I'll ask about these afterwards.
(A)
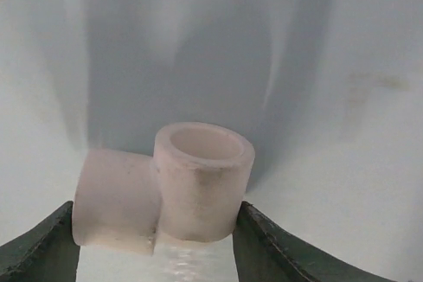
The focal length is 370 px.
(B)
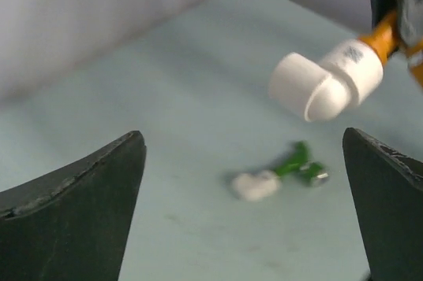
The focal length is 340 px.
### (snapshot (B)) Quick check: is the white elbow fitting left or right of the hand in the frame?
Right

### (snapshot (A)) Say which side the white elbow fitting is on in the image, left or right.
Left

